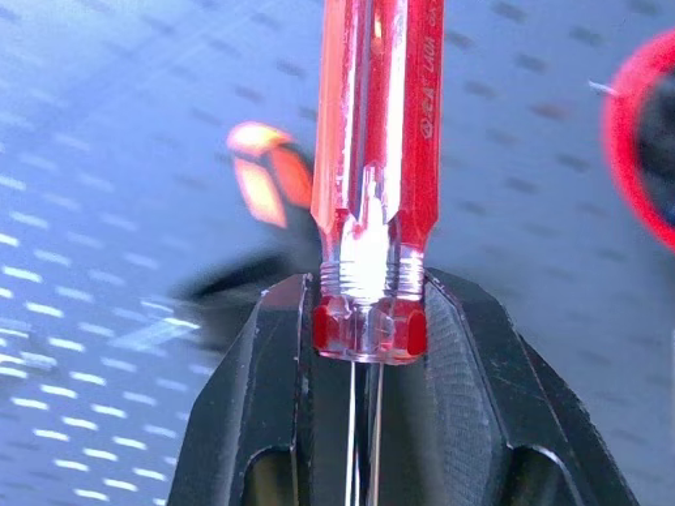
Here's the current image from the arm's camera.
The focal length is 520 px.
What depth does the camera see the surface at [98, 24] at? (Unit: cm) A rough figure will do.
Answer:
26cm
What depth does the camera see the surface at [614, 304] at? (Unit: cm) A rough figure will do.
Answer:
26cm
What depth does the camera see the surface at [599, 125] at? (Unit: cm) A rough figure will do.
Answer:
24cm
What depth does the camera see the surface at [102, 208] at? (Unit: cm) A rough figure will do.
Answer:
29cm
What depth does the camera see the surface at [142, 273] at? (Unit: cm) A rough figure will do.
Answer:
30cm
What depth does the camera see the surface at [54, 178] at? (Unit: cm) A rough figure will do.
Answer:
29cm
